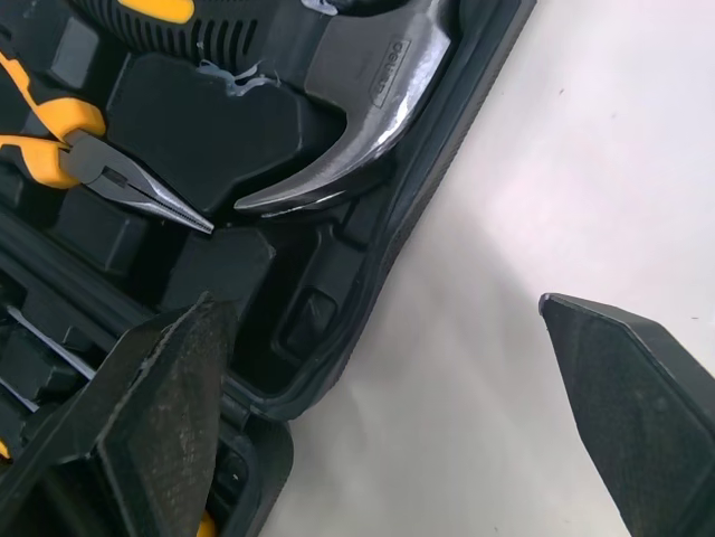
[request] How much farther away does point 622,239 sit than point 596,304?
[reply] About 0.027m.
[request] What distance separates point 630,97 from the camera?
[reply] Roughly 0.114m.
[request] Let me know whether point 382,474 is farther from the camera than 0.2m. Yes or no?
[reply] No
[request] How much distance separates the camera from point 293,384?
[reply] Maybe 0.120m.
[request] Tell me how far into the scene point 51,200 sits, measured from the camera.
[reply] Depth: 0.170m.
